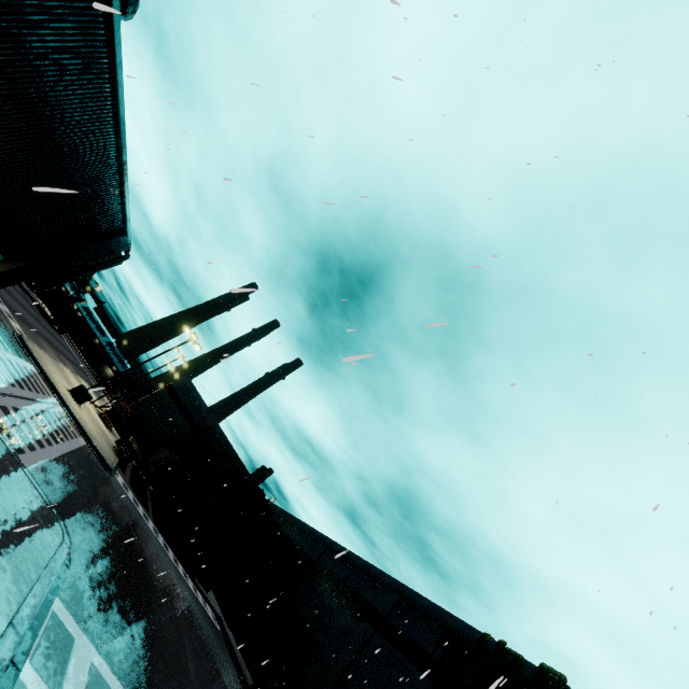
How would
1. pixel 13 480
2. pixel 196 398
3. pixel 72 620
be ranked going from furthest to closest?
pixel 196 398
pixel 13 480
pixel 72 620

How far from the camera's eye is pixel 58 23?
409cm

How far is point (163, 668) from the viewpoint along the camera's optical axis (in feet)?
35.8

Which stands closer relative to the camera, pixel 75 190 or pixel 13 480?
pixel 75 190

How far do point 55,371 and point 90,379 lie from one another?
50777 mm

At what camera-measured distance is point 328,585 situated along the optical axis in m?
29.2

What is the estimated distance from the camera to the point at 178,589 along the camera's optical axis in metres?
20.9

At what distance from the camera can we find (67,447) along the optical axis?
16.8m

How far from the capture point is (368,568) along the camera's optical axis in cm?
2800

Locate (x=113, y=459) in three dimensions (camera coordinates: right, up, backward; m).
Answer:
(-17.97, -8.92, -26.81)

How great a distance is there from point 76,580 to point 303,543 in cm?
3144

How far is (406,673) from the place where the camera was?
19.5m

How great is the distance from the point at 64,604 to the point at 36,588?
1.88 m

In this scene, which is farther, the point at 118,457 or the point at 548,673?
the point at 118,457

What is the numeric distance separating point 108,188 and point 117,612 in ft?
38.7

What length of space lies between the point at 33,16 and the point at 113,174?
3.27 metres

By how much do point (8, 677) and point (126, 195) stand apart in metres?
8.31

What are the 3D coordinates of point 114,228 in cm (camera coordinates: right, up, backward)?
(-586, 295, -879)

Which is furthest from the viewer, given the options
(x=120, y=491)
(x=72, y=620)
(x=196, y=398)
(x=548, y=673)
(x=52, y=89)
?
(x=196, y=398)

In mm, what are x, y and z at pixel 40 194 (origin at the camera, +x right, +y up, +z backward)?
(-5656, 2793, -6406)

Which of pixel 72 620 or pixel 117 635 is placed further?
pixel 117 635

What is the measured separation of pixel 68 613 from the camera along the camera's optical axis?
25.2 feet

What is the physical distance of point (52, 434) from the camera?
617 inches
